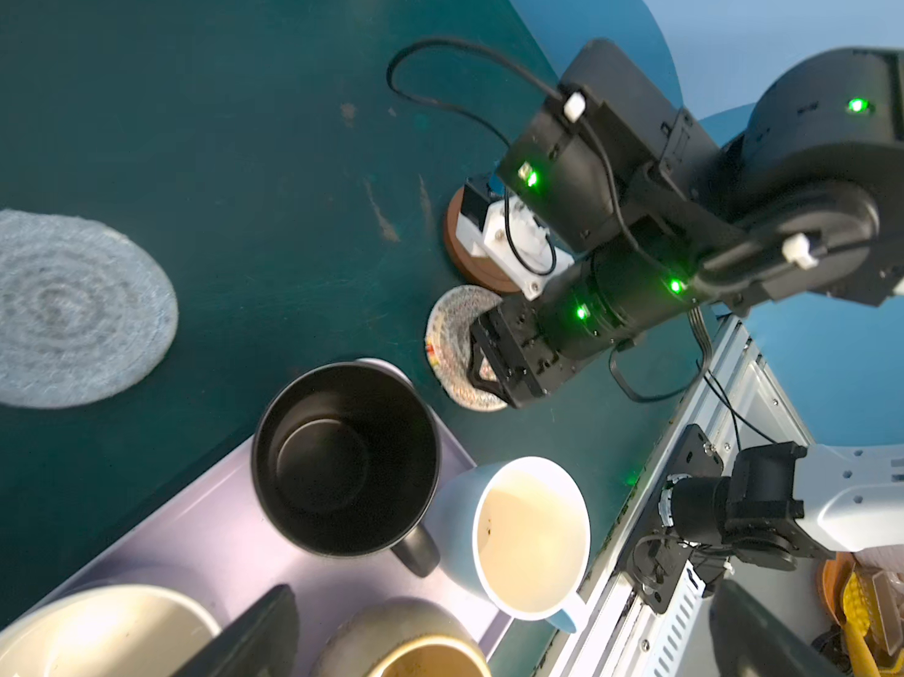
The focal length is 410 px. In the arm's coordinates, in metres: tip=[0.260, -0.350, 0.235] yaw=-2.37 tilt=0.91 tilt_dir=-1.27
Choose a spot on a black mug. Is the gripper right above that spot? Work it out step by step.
Black mug: at (344, 443)
Going straight down, the gripper lands at: (367, 553)
Gap right in the image ≈ 0.001 m
Gap up in the image ≈ 0.057 m
Image right, in the arm's axes = (cos(yaw), sin(yaw)) = (cos(-2.37), sin(-2.37)) = (-0.717, -0.697)
Image up, in the arm's axes = (-sin(yaw), cos(yaw)) = (0.697, -0.717)
Move = gap right × image right + gap up × image up = 0.001 × (-0.717, -0.697) + 0.057 × (0.697, -0.717) = (0.039, -0.042) m
New position = tip + move = (0.260, -0.350) + (0.039, -0.042) = (0.299, -0.392) m
Length of the move = √(0.039² + (-0.042)²) = 0.057 m
Lined up (within 0.02 m)? 0.057 ≥ 0.02, so no
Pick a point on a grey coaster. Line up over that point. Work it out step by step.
Grey coaster: at (49, 307)
Going straight down, the gripper lands at: (367, 553)
Gap right in the image ≈ -0.159 m
Gap up in the image ≈ 0.117 m
Image right, in the arm's axes = (cos(yaw), sin(yaw)) = (cos(-2.37), sin(-2.37)) = (-0.717, -0.697)
Image up, in the arm's axes = (-sin(yaw), cos(yaw)) = (0.697, -0.717)
Move = gap right × image right + gap up × image up = -0.159 × (-0.717, -0.697) + 0.117 × (0.697, -0.717) = (0.196, 0.027) m
New position = tip + move = (0.260, -0.350) + (0.196, 0.027) = (0.456, -0.323) m
Length of the move = √(0.196² + 0.027²) = 0.198 m
Lined up before moving (within 0.02 m)? 0.198 ≥ 0.02, so no
